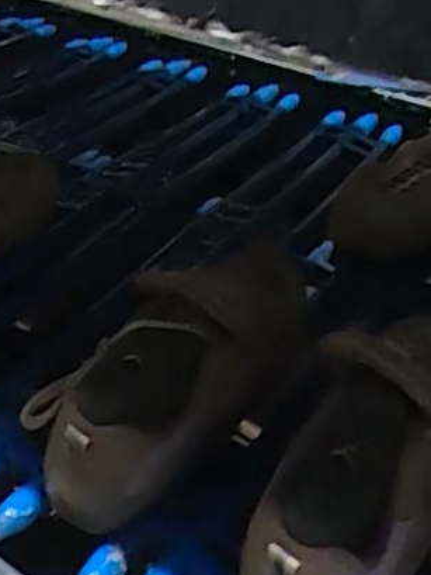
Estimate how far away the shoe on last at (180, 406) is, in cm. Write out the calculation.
Endpoints: (284, 248), (51, 510)
Physical size ≈ 22.5 cm
Apparent size = sqrt((284 - 51)^2 + (510 - 248)^2) = 351 px
Focal length ≈ 820 px
Depth = focal length * physical size / apparent size = 820 * 22.5 / 351 = 52.6 cm
